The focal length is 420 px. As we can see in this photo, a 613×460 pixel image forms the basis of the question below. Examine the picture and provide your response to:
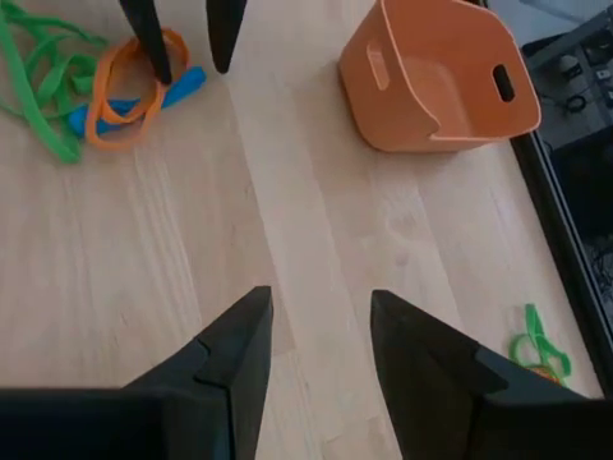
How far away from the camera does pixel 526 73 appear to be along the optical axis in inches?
13.28

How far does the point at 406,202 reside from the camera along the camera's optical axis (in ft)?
1.006

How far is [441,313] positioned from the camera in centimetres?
29.4

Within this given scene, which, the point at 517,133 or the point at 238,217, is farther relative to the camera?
the point at 517,133

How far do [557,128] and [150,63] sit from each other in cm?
266.8

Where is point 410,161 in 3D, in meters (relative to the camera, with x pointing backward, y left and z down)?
(-0.323, -0.079, -0.053)

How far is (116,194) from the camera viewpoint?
0.193 m

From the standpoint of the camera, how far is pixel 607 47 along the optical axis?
7.389 ft

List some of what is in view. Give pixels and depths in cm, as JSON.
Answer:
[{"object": "orange basket", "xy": [437, 69], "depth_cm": 37.2}]

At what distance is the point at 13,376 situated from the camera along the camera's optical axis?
15.2cm

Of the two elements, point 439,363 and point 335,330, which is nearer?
point 439,363

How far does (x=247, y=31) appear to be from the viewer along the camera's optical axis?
0.269 meters

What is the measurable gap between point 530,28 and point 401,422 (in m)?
3.103

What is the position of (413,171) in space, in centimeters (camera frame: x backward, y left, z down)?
(-32.1, -8.1, -4.4)

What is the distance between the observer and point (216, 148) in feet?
0.757

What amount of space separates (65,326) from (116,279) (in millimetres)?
28

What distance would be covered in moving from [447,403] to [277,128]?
217 millimetres
